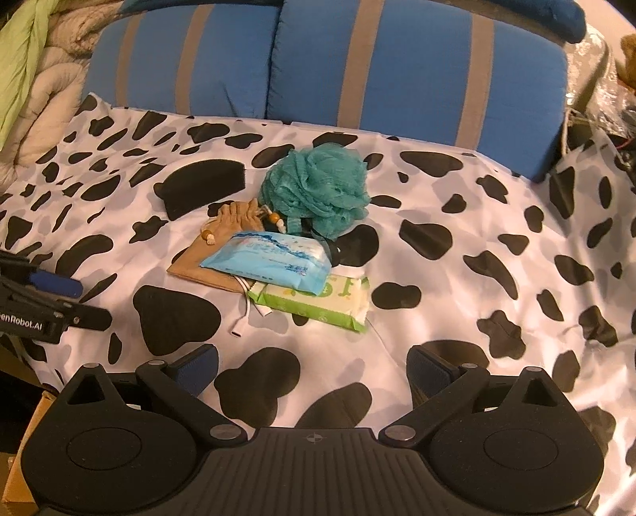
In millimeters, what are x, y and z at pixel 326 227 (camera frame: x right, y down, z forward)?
(15, -54, 326)

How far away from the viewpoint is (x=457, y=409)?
0.211 feet

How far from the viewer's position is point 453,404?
0.066 m

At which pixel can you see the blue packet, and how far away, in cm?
(270, 260), 28.6 cm

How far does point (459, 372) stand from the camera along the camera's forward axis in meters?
0.089

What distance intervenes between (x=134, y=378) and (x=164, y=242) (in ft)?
0.996

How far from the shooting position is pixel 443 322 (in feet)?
0.853

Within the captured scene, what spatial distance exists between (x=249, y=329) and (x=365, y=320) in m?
0.109

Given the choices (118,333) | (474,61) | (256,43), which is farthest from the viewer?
(256,43)

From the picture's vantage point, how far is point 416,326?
0.855 ft

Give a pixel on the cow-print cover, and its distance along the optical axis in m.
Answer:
[457, 278], 0.302 m

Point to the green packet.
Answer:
(318, 300)

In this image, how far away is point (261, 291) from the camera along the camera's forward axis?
286 mm

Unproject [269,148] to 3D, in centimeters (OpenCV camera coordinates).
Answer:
(-7.9, -23.4, 50.6)

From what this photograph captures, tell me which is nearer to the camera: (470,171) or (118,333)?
(118,333)

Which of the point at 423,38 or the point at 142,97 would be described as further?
the point at 142,97

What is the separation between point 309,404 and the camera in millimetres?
225

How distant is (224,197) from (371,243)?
0.741 feet

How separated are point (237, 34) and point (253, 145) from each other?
0.287m

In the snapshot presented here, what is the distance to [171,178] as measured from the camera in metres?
0.378
